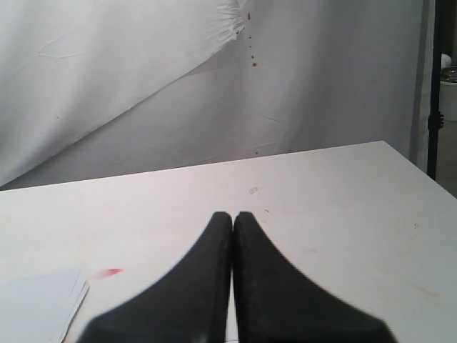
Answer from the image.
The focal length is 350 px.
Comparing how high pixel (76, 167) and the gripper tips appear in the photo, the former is higher.
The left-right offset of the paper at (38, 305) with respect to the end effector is 21.1 centimetres to the left.
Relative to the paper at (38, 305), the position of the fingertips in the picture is higher.
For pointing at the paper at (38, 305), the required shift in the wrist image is down.
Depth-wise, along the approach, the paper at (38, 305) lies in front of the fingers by 21.8 centimetres.
